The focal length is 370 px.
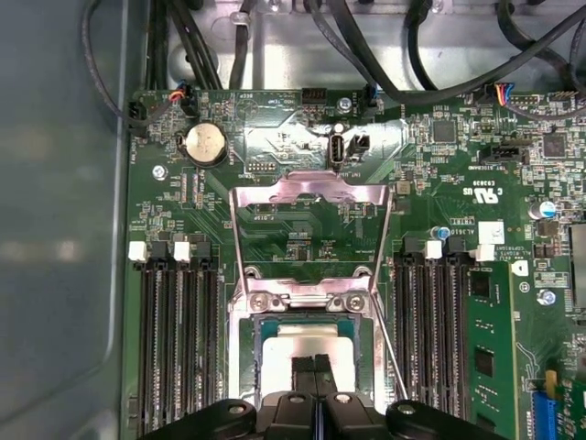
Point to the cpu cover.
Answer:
[310,192]

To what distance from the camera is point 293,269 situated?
18.1 cm

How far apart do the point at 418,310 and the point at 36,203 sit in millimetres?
166

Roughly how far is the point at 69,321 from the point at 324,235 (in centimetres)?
11.6

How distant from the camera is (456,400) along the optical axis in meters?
0.173

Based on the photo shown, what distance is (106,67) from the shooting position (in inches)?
6.61

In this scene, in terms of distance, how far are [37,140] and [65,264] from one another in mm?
46

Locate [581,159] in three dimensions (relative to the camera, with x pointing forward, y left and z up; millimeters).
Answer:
(188, -152, 33)

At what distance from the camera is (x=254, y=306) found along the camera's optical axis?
0.573 ft

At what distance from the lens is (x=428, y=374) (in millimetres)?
174

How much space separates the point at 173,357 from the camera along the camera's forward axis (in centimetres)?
17.5

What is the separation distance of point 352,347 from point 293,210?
0.235ft

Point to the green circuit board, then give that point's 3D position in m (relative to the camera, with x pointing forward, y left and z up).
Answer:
(184,212), at (0.183, 0.054, 0.006)

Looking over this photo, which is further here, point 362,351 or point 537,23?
point 537,23

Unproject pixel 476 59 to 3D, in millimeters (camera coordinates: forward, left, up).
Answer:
(205, -106, 94)

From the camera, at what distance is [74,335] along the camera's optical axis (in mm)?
142

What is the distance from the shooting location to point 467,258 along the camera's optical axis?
17.3 cm
